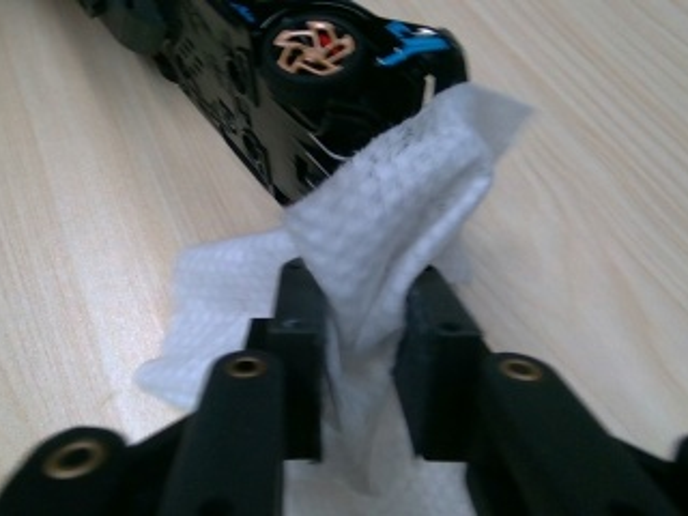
distance from camera to the point at 577,304?
Answer:
Approximately 0.145 meters.
distance from camera to the point at 115,302?
Answer:
Approximately 0.139 meters.
distance from camera to the point at 504,211?
Answer:
Approximately 0.159 meters.
distance from camera to the point at 375,198?
Answer:
Approximately 0.085 meters.
distance from camera to the point at 220,207?
Answer:
Approximately 0.156 meters.
distance from camera to the point at 542,441?
Answer:
Approximately 0.055 meters.
What's the straight distance from the point at 220,207 over to the point at 577,304?
Answer:
Approximately 0.116 meters.
Depth estimate for the point at 158,175, please.
Answer:
Approximately 0.161 meters.
